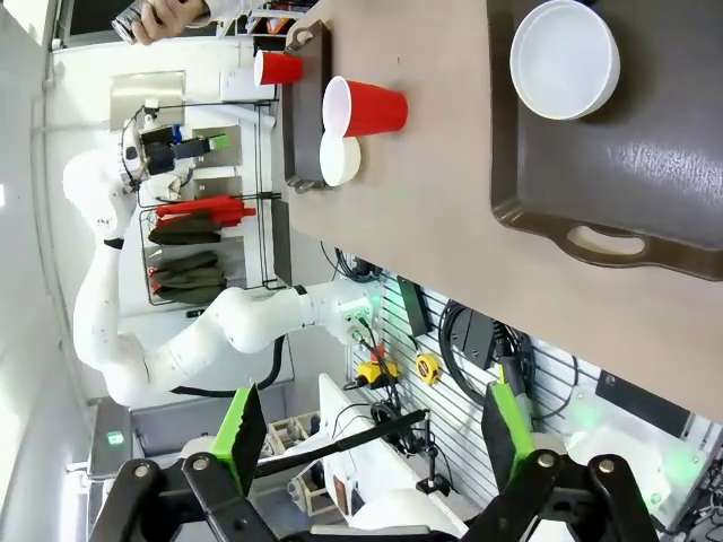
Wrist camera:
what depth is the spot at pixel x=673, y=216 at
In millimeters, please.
276
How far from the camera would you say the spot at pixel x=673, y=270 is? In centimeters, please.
26.5
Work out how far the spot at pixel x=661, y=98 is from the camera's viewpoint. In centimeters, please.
25.9
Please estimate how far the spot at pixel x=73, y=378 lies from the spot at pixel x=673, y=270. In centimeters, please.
498.1
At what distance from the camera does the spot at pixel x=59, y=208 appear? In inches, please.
130.3
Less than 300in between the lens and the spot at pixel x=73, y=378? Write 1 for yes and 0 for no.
1
